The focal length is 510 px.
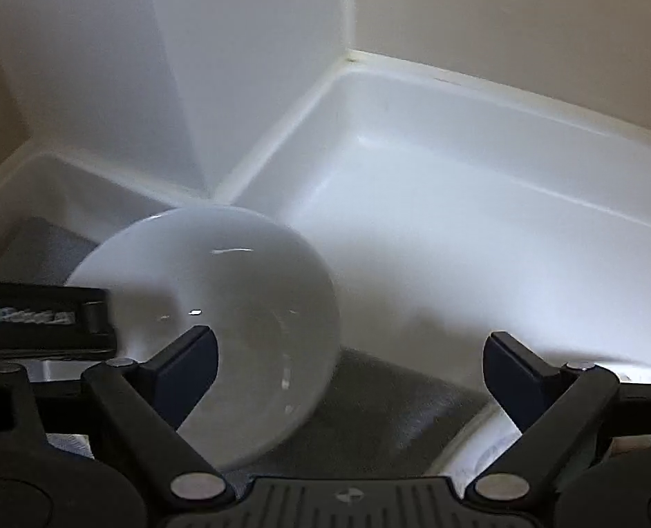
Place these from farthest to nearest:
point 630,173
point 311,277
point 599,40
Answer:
point 630,173, point 599,40, point 311,277

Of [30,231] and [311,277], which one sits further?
[30,231]

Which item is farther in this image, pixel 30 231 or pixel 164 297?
pixel 30 231

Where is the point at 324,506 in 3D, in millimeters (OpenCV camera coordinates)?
(0, 29, 56)

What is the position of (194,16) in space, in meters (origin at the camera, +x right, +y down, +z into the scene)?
(-0.054, -0.097, 0.184)

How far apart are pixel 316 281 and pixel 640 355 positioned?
171 mm

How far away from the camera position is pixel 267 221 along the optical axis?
8.36 inches

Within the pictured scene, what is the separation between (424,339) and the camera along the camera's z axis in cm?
24.4

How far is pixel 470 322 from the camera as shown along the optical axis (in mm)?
249

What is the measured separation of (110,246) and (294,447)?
4.60 inches

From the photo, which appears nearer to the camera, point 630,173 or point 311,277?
point 311,277

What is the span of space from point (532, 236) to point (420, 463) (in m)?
0.148

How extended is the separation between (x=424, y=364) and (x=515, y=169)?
143 mm

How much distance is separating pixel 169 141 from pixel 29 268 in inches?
5.00

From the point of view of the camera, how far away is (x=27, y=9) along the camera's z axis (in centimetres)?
19.7

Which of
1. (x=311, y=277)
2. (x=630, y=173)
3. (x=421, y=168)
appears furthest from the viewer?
(x=421, y=168)

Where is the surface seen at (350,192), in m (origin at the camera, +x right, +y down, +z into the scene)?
(0.015, -0.044, 0.311)

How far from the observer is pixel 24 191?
27.9 centimetres

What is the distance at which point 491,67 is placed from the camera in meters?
0.275

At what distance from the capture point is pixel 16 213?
27.9 centimetres

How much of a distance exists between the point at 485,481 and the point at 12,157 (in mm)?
317

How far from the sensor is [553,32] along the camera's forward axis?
239 mm

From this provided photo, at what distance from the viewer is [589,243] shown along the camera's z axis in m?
0.272
